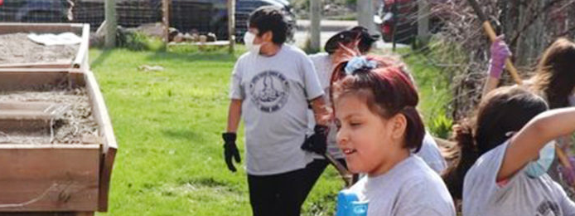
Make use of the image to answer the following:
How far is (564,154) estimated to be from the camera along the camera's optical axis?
4715mm

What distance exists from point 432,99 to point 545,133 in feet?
22.7

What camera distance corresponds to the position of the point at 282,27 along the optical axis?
274 inches

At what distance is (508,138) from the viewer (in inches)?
143

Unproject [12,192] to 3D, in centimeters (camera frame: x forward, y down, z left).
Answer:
(502, 34, 112)

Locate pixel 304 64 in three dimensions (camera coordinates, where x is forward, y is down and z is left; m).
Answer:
(7.01, -0.25, -0.10)

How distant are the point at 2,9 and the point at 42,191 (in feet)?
49.1

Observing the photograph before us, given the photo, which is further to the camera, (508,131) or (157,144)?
(157,144)

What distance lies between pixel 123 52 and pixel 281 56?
11518mm

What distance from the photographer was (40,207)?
5018mm

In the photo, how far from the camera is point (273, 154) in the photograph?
22.9 feet

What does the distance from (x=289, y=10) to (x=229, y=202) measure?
11.5m

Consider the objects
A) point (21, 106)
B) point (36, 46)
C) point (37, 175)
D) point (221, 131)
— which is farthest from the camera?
point (221, 131)

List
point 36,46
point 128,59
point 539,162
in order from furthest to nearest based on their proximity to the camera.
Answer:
point 128,59 → point 36,46 → point 539,162

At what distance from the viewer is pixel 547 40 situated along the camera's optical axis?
6.85 m

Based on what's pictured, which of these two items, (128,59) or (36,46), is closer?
(36,46)

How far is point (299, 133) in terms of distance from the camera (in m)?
6.99

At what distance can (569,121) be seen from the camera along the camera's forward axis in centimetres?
329

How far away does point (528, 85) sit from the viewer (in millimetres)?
5200

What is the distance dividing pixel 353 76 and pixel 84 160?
208 cm

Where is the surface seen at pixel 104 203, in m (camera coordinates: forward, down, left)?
(5.07, 0.39, 0.75)

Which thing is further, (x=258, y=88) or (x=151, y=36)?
(x=151, y=36)

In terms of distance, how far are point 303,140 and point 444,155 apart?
2.46m
